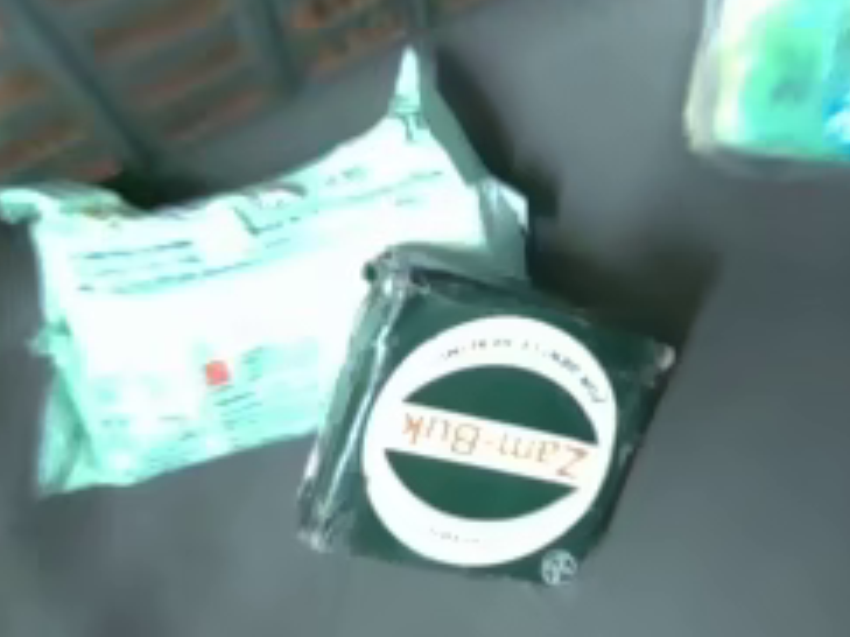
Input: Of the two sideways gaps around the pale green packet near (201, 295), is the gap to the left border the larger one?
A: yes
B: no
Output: B: no
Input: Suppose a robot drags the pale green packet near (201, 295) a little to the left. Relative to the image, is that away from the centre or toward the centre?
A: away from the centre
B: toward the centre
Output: A: away from the centre
